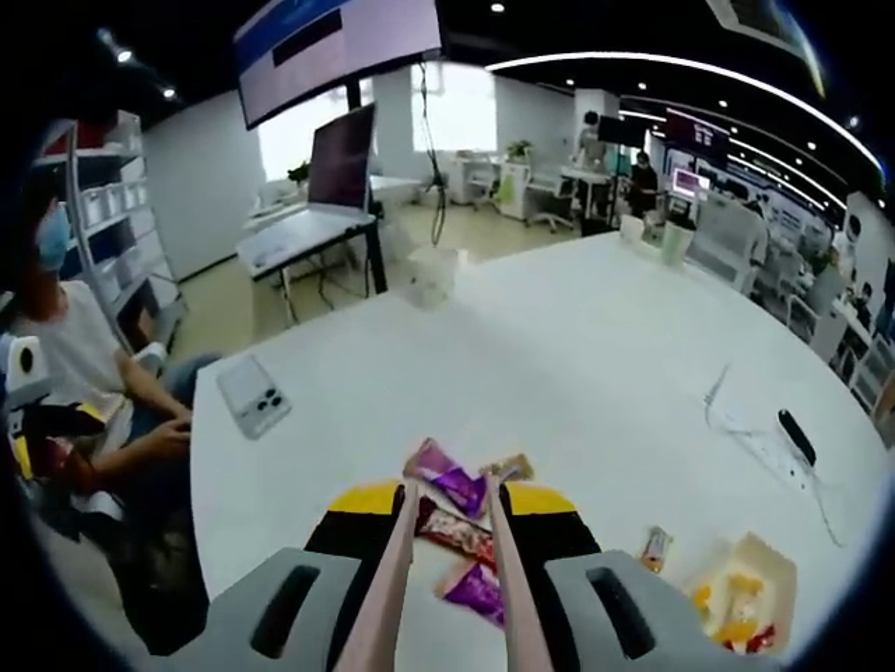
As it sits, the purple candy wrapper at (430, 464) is 0.8 in tall.
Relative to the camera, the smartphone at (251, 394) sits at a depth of 12.1 in.
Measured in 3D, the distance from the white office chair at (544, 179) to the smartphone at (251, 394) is 141.6 in.
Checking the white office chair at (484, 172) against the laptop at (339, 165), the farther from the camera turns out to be the white office chair.
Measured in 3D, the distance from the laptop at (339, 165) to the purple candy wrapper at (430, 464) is 24.4 in.
